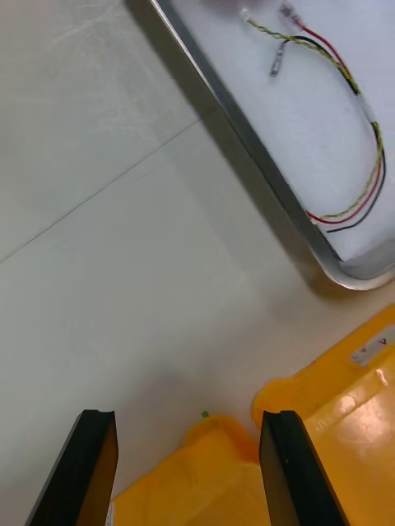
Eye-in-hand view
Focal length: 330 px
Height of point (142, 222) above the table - 0.0cm.
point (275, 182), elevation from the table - 1.5cm.
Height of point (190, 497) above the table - 6.1cm.
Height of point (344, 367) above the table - 3.0cm.
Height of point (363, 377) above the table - 6.0cm.
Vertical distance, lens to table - 24.1cm.
